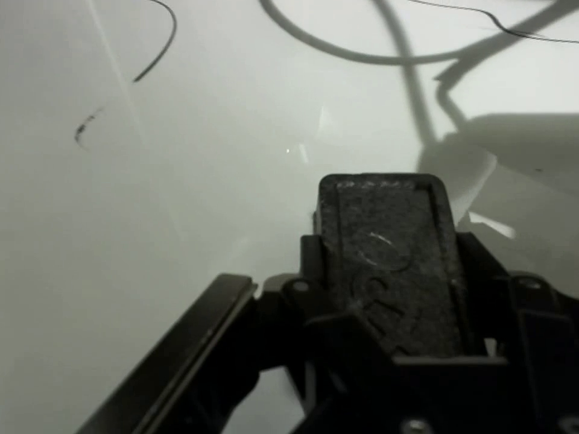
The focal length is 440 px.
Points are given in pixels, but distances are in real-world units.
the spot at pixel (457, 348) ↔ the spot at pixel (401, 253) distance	4 centimetres.
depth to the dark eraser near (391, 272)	15 centimetres.
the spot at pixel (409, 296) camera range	14 centimetres.
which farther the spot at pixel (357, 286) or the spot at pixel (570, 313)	The spot at pixel (357, 286).
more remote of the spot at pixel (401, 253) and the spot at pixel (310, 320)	The spot at pixel (401, 253).
